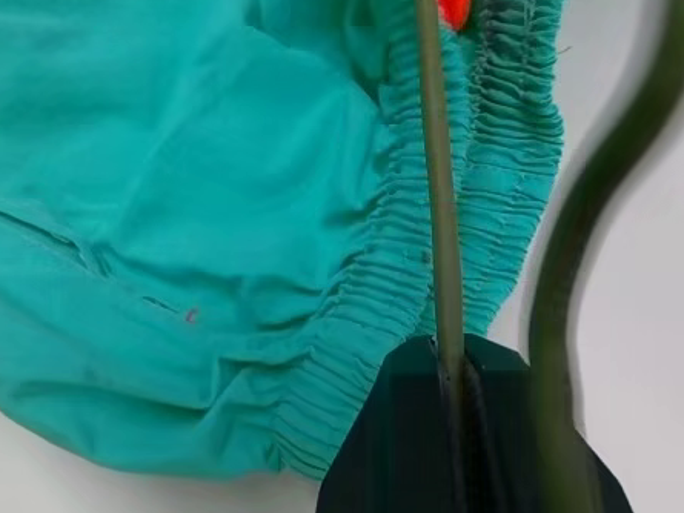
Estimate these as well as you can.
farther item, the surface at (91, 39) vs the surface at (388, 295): The surface at (91, 39).
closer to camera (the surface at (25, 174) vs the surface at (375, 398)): The surface at (375, 398).
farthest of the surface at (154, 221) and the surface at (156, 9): The surface at (156, 9).
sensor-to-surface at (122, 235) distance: 5.6 inches.
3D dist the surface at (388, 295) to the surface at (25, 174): 3.7 inches.
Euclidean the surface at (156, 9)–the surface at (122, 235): 2.6 inches.
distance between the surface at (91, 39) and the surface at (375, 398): 5.3 inches.
